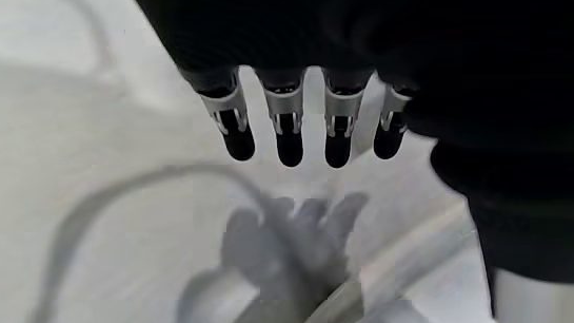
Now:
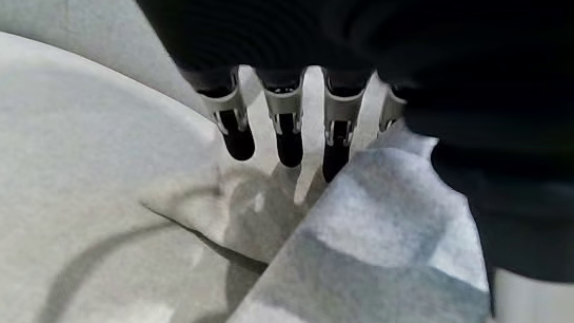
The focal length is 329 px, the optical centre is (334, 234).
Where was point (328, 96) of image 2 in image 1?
on the gripper
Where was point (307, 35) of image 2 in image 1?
on the gripper
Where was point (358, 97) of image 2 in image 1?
on the gripper
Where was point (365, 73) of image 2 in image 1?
on the gripper
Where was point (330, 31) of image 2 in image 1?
on the gripper
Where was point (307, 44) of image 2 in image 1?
on the gripper
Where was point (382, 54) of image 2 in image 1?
on the gripper
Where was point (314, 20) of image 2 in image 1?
on the gripper
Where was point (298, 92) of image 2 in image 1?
on the gripper
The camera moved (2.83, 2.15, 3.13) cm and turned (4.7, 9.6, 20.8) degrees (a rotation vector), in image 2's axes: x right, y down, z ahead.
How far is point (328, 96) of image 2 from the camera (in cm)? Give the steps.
Match in image 1: it moves with the camera, so can't triangulate
Depth ≈ 14.0 cm
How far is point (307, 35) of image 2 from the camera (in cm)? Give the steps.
Match in image 1: it moves with the camera, so can't triangulate
Depth ≈ 7.1 cm
